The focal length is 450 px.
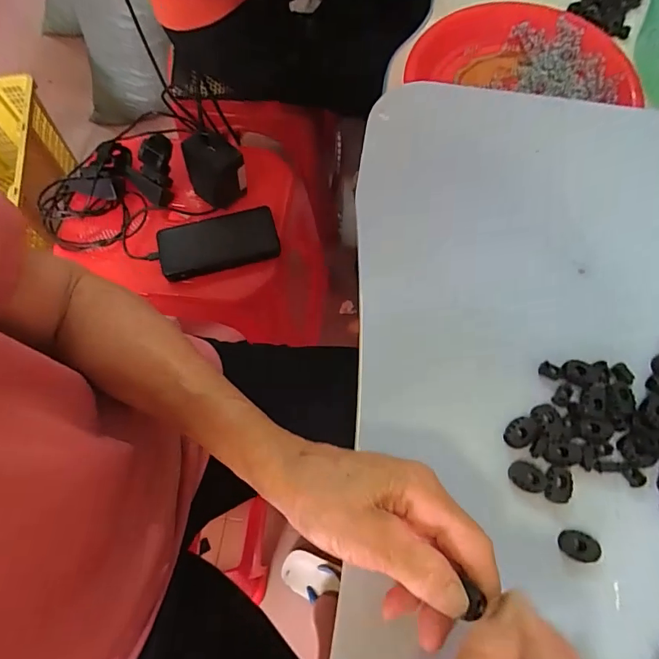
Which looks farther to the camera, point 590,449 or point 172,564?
point 172,564

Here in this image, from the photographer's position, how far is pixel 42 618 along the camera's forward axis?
238 millimetres

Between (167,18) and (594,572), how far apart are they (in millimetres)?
794

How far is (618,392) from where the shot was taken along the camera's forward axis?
29.6 cm

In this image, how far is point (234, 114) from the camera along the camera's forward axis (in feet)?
2.590

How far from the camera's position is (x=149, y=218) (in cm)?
62.2

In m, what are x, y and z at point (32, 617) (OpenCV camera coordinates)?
(-0.153, 0.149, 0.232)

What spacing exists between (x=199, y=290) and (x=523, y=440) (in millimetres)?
454

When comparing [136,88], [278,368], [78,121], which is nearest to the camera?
[278,368]

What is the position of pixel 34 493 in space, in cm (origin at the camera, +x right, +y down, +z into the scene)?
(-14.7, 8.1, 22.4)

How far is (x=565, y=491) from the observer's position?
0.914 ft

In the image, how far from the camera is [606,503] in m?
0.281

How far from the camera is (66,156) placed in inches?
48.01

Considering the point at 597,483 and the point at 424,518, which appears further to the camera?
the point at 597,483

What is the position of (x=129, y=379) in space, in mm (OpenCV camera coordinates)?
(-131, 32, 295)

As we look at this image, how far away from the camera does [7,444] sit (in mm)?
212

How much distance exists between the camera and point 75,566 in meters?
0.256

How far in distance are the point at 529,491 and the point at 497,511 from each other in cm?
2.4

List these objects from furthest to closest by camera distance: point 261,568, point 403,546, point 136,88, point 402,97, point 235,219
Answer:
1. point 136,88
2. point 261,568
3. point 235,219
4. point 402,97
5. point 403,546

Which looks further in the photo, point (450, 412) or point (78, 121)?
point (78, 121)

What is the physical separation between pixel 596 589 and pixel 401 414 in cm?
15.0

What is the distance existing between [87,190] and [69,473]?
514 mm

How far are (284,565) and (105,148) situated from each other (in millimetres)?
801
